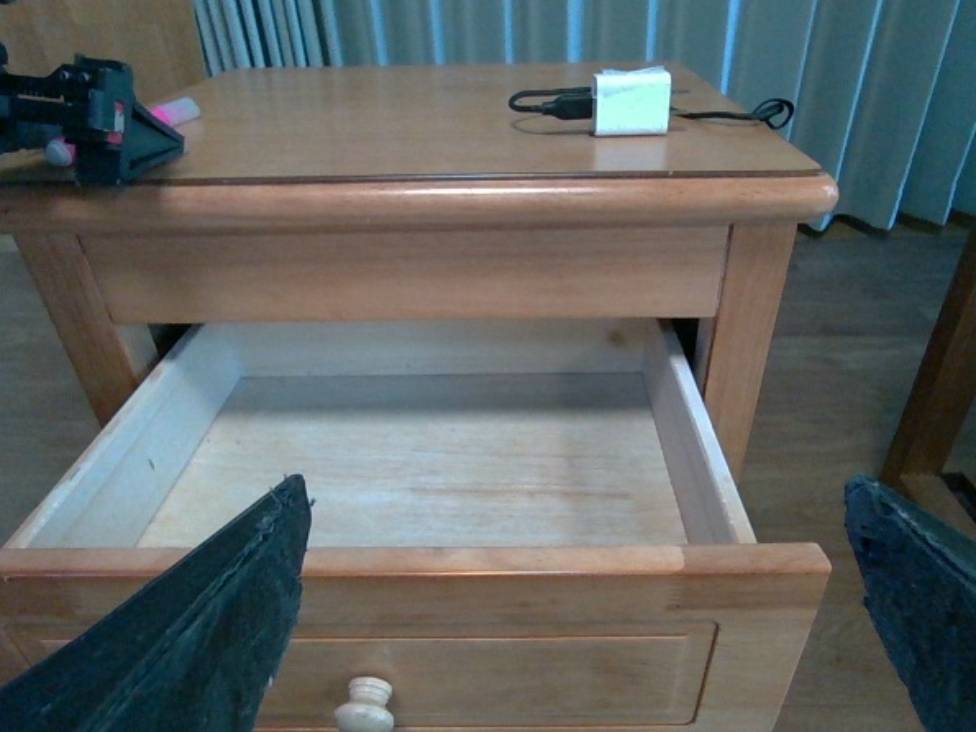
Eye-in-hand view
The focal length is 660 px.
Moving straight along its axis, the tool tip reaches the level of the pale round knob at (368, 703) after 0.081 m.
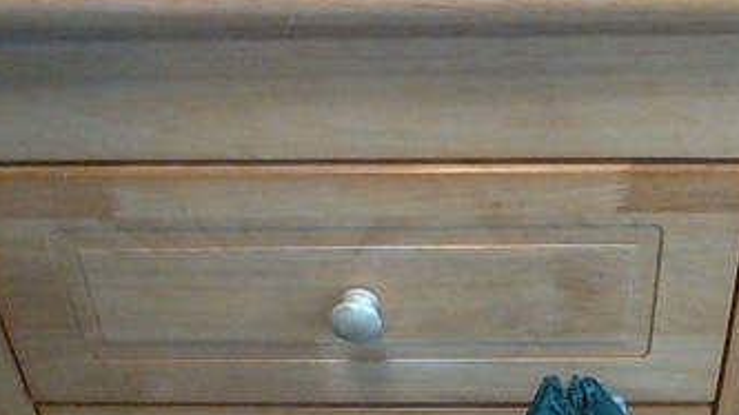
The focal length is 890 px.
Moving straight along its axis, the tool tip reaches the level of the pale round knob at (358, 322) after 0.258 m.
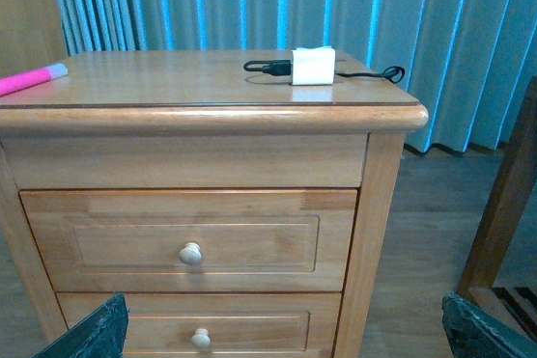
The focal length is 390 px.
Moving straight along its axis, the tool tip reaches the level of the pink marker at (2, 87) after 0.333 m.
